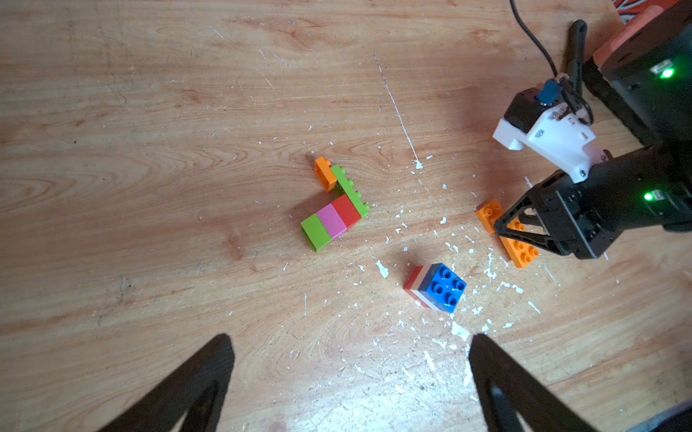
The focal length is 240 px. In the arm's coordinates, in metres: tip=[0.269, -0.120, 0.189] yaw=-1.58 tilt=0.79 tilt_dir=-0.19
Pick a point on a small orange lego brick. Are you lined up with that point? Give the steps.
Small orange lego brick: pixel (323, 165)
Going straight down, the gripper lands at: (320, 310)
Offset right in the image ≈ -0.004 m
Offset up in the image ≈ 0.144 m
Image right, in the arm's axes = (cos(yaw), sin(yaw)) = (cos(-1.58), sin(-1.58)) = (-0.009, -1.000)
Image up, in the arm's axes = (-sin(yaw), cos(yaw)) = (1.000, -0.009)
Move = offset right × image right + offset up × image up = -0.004 × (-0.009, -1.000) + 0.144 × (1.000, -0.009) = (0.144, 0.003) m
Target = tip + move = (0.269, -0.120) + (0.144, 0.003) = (0.413, -0.117) m
Length of the move = √(0.144² + 0.003²) = 0.144 m
Lined up (within 0.02 m)? 0.144 ≥ 0.02, so no
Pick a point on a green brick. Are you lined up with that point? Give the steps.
Green brick: pixel (315, 231)
Going straight down, the gripper lands at: (320, 310)
Offset right in the image ≈ -0.010 m
Offset up in the image ≈ 0.074 m
Image right, in the arm's axes = (cos(yaw), sin(yaw)) = (cos(-1.58), sin(-1.58)) = (-0.009, -1.000)
Image up, in the arm's axes = (-sin(yaw), cos(yaw)) = (1.000, -0.009)
Move = offset right × image right + offset up × image up = -0.010 × (-0.009, -1.000) + 0.074 × (1.000, -0.009) = (0.074, 0.009) m
Target = tip + move = (0.269, -0.120) + (0.074, 0.009) = (0.343, -0.111) m
Length of the move = √(0.074² + 0.009²) = 0.075 m
Lined up (within 0.02 m)? 0.075 ≥ 0.02, so no
